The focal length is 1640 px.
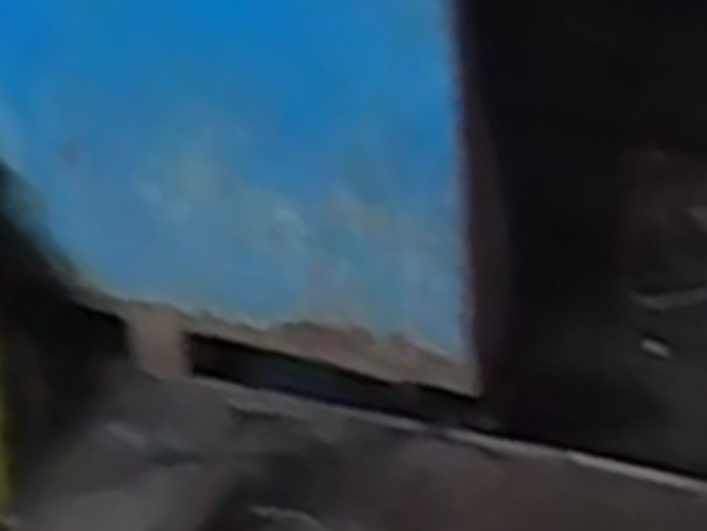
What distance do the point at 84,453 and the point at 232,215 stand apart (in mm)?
286

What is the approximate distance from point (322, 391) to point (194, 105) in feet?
1.081

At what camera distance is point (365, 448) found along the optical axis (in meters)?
1.613

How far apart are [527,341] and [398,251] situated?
20.5 cm

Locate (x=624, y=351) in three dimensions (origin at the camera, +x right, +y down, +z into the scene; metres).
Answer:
(0.285, 0.090, 1.732)

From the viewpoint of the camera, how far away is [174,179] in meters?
1.655

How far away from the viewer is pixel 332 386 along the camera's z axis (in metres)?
1.716

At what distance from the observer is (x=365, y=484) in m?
1.569

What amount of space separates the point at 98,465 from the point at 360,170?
0.403m

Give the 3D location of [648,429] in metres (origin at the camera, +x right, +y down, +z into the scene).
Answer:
(0.269, 0.149, 1.505)

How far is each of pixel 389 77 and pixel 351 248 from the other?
7.67 inches

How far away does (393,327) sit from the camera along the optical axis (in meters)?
1.550

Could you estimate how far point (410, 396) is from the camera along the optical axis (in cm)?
160.9

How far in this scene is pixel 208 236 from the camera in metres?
1.657

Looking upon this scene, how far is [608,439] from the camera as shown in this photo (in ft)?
5.097

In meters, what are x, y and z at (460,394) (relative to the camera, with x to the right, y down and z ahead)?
(0.102, 0.123, 1.574)

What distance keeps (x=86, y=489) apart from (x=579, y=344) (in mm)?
525

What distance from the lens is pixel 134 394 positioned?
1.722 meters
